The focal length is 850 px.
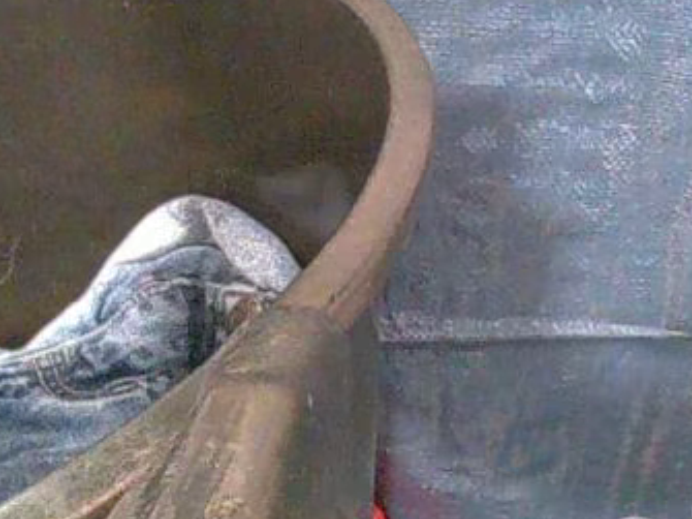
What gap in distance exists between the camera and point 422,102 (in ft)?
0.609

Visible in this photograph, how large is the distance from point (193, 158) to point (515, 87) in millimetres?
132

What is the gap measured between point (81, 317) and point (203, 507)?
10.55 inches

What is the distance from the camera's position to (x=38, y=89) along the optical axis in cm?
34.2

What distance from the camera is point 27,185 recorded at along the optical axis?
0.367m

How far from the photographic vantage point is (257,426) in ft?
0.233

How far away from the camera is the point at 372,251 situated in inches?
5.66

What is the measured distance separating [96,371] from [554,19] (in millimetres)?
215

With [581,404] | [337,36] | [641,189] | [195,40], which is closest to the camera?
[337,36]

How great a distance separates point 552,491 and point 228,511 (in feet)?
1.549

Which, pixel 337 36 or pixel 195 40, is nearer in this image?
pixel 337 36

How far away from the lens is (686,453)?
48.4cm

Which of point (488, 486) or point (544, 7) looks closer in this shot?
point (544, 7)

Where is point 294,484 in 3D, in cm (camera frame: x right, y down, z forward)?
(-0.4, 1.9, 7.0)

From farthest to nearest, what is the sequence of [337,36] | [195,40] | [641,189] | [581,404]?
[581,404]
[641,189]
[195,40]
[337,36]

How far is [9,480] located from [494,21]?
0.233 meters

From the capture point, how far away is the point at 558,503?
50.6cm

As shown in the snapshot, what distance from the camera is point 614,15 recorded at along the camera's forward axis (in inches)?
12.67

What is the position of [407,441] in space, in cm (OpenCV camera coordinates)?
(3.5, 10.3, 46.9)

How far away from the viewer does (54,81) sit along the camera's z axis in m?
0.338

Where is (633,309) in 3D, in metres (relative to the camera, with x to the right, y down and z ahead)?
(0.145, 0.025, 0.409)

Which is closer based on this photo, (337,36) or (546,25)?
(337,36)

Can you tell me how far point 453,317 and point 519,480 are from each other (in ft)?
0.460
